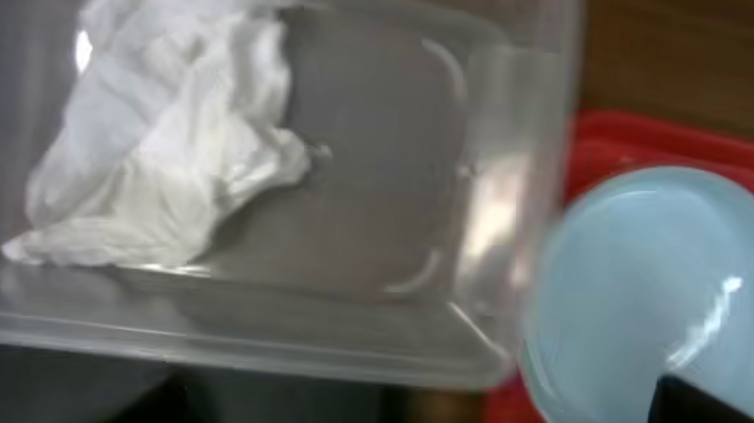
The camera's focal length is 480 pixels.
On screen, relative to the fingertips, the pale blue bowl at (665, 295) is higher.
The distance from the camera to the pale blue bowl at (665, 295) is 29.3 cm.
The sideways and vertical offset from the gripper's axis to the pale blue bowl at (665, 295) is 15.0 cm right and 9.4 cm down.
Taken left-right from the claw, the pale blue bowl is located 15.0 cm right.
